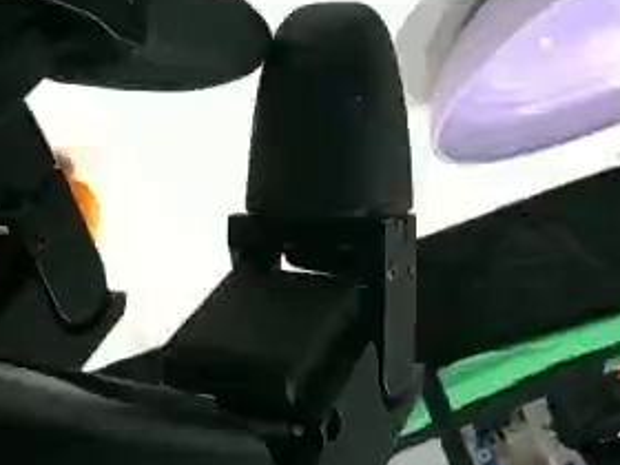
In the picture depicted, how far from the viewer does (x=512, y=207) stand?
3.088 feet

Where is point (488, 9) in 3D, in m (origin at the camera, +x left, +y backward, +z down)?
(-0.052, -0.257, -0.066)

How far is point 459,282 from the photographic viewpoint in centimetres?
90.2

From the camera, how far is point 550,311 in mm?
915

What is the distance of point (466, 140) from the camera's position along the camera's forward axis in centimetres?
34.2

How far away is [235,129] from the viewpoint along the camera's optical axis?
0.303 metres

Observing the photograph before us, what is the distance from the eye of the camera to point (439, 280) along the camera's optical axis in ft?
2.945

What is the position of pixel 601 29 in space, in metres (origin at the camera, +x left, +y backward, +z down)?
(-0.114, -0.343, -0.080)

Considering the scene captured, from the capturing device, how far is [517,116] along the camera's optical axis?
365 mm

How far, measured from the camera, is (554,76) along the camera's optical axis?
0.356 metres

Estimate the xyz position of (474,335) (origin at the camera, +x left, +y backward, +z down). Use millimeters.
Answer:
(-166, -888, 104)

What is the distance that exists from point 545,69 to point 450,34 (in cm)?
7.1

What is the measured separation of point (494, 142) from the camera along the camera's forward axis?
0.361 metres
